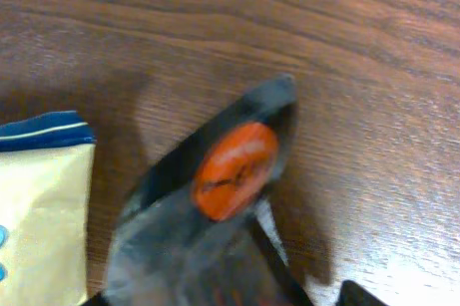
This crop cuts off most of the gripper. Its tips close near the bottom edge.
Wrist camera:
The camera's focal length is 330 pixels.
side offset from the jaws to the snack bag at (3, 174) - Left by 2.3 inches
